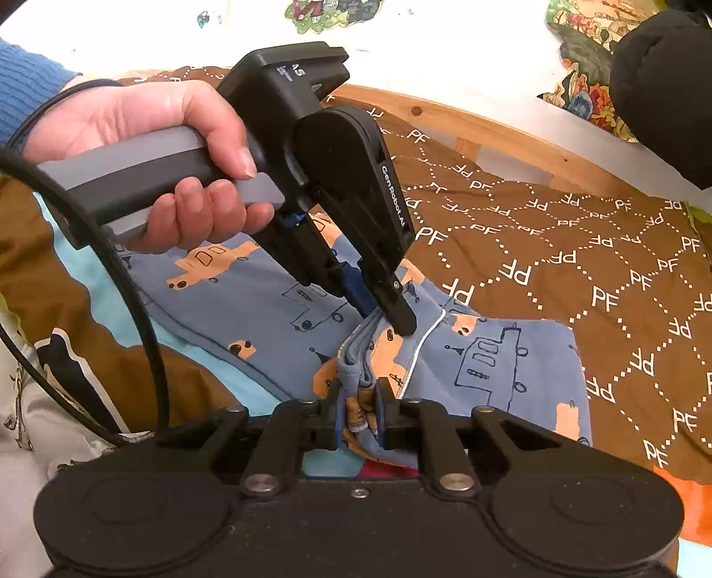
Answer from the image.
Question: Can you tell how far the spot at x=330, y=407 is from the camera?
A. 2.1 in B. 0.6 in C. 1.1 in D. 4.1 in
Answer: D

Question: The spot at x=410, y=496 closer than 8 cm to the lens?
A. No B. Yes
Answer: B

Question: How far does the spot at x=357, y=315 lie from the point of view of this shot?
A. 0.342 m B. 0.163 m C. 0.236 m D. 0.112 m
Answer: C

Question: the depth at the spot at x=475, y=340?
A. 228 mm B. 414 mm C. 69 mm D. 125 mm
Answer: A

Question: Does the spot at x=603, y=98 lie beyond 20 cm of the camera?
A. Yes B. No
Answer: A

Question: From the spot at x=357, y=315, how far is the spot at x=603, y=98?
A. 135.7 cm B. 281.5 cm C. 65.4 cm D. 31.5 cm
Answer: C

